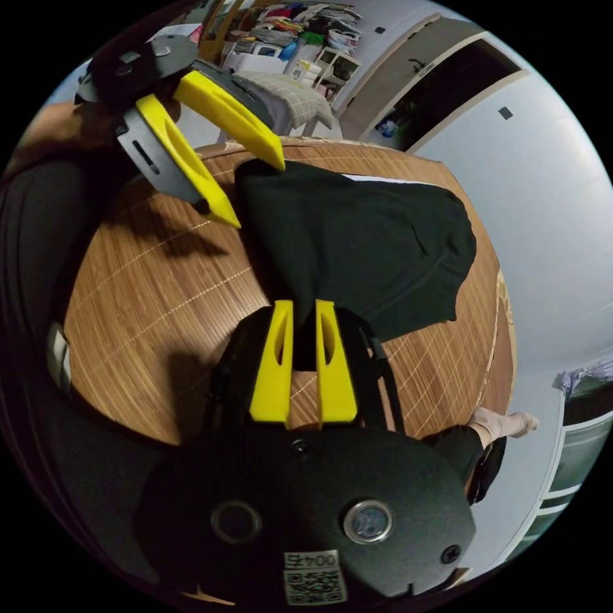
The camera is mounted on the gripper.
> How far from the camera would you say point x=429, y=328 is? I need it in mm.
The camera is 352 millimetres from point x=429, y=328.
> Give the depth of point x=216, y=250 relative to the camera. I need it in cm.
20.5 centimetres, roughly.
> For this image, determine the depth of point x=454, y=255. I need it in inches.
Its depth is about 16.2 inches.
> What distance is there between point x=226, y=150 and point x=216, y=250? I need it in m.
Estimated: 0.198 metres.
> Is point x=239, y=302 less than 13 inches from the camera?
yes
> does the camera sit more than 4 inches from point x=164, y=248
yes
